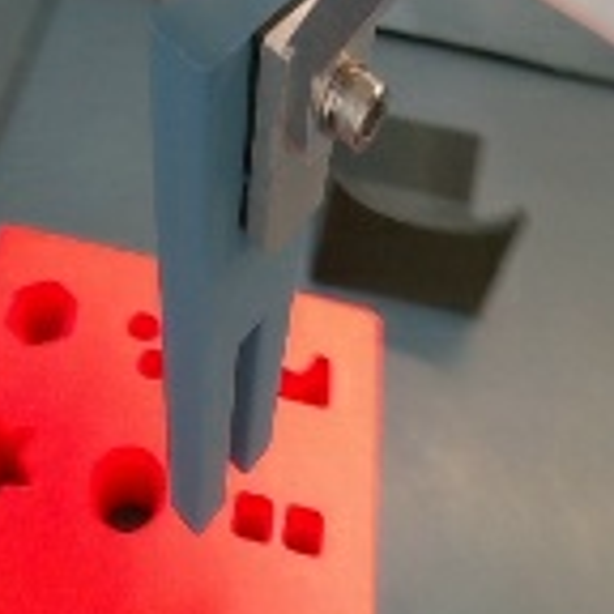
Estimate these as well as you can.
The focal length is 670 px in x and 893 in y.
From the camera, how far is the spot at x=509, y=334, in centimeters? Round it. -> 47 cm
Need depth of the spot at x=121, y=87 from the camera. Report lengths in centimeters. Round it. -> 52 cm
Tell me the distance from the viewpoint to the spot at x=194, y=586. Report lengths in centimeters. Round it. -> 30 cm
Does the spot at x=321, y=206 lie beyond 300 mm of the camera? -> yes
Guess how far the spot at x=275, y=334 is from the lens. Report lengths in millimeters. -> 200 mm
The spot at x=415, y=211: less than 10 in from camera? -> no
